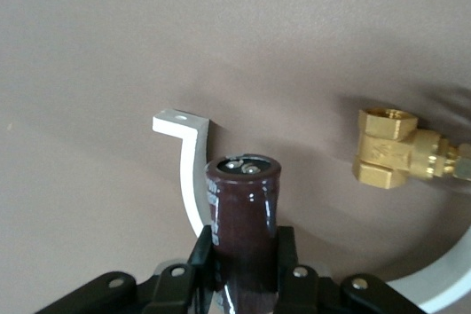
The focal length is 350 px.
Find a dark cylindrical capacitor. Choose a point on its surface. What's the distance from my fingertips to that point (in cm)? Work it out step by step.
Where the fingertips would meet: at (247, 257), depth ~ 16.4 cm
Dark cylindrical capacitor: at (243, 182), depth ~ 12.9 cm
Ahead = object depth - fingertip depth = 12.9 - 16.4 = -3.5 cm
Right of the fingertips ~ 0.1 cm
Down from the fingertips ~ -4.2 cm
Total distance = sqrt(ahead**2 + right**2 + down**2) = sqrt((-3.5)**2 + 0.1**2 + (-4.2)**2) = 5.5 cm
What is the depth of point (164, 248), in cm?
23.0
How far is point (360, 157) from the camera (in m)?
0.166
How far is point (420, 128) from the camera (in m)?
0.172
